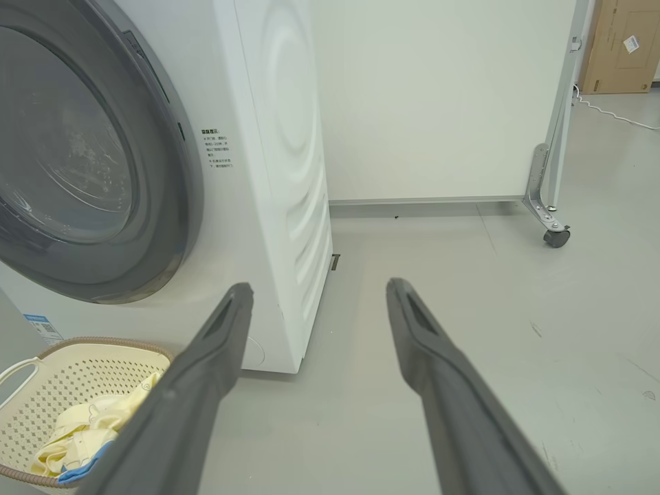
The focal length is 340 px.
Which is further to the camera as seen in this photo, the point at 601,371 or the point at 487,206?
the point at 487,206

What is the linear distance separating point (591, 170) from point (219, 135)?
1.50 m

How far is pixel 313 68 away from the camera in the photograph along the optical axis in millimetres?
671

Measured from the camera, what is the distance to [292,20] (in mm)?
527

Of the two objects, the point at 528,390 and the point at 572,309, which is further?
the point at 572,309

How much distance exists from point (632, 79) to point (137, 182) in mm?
3543

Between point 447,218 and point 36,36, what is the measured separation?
1.06 m

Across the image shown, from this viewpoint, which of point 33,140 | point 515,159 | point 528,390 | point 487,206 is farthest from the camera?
point 487,206

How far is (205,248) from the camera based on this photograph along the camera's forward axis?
1.610 feet

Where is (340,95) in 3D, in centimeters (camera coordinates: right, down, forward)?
(2.9, -42.9, 96.0)

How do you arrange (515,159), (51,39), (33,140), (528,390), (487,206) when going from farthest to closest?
(487,206) → (515,159) → (528,390) → (33,140) → (51,39)

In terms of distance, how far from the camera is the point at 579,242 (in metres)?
0.94

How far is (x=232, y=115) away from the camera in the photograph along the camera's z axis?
379mm

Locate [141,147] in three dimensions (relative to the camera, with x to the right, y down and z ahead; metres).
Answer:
(-0.219, -0.117, 0.389)

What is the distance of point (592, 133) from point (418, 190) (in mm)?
1283

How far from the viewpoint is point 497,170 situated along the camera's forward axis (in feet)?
3.42

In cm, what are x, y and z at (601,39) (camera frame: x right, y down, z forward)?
(195.4, -150.0, 241.7)

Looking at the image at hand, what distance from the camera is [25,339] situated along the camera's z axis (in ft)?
2.69

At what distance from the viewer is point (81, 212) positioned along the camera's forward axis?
1.787ft

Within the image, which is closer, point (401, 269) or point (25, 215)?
point (25, 215)

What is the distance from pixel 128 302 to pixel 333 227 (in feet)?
2.35

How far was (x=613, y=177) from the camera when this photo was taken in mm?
1259

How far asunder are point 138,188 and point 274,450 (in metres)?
0.45
